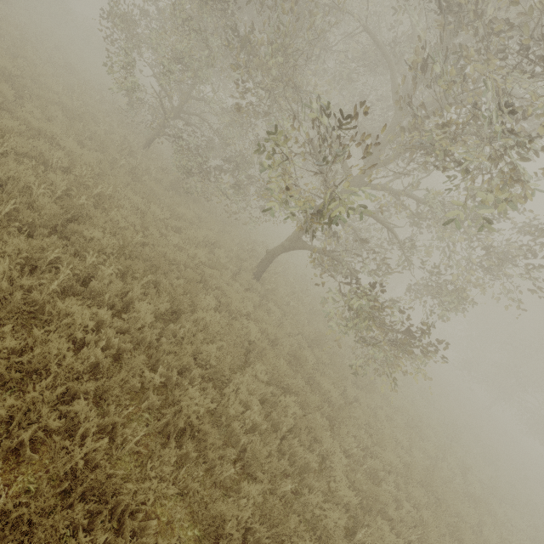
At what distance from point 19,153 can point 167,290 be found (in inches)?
180

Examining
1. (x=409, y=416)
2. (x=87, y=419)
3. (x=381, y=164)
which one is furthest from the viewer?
(x=409, y=416)

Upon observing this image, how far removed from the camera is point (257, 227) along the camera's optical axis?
17969 mm

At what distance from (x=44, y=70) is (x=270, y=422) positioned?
15.4m

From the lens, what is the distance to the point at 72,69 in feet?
49.5

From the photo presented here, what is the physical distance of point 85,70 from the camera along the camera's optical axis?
1609cm

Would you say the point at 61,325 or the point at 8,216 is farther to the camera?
the point at 8,216

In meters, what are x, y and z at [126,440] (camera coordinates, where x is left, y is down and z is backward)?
(1.97, 2.28, -3.67)

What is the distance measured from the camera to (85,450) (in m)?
2.82

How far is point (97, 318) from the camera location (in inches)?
179

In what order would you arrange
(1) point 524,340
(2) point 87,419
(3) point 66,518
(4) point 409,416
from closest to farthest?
(3) point 66,518, (2) point 87,419, (4) point 409,416, (1) point 524,340

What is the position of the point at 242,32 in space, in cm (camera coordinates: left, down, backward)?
(139, -1137, -1293)

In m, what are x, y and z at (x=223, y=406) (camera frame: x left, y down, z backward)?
(0.86, 2.42, -4.89)

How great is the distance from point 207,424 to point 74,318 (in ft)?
8.81

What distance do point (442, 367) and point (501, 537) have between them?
2406 cm

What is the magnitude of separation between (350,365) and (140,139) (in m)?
13.9

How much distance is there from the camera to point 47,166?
23.1 ft

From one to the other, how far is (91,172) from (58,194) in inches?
63.1

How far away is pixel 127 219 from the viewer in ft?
24.0

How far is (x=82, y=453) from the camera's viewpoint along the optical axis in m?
2.81

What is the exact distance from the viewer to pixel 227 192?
12.0 metres

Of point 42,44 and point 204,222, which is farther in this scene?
point 42,44

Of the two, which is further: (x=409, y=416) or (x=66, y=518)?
(x=409, y=416)
